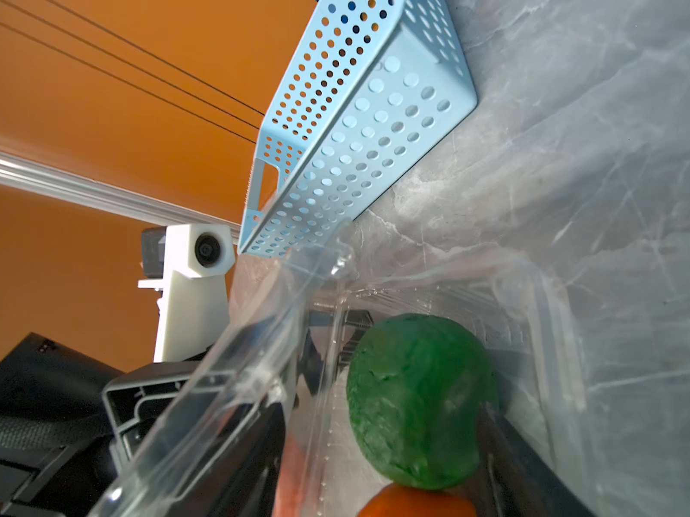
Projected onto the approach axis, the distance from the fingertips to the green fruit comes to 22 mm.
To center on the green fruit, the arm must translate right.
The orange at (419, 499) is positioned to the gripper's right.
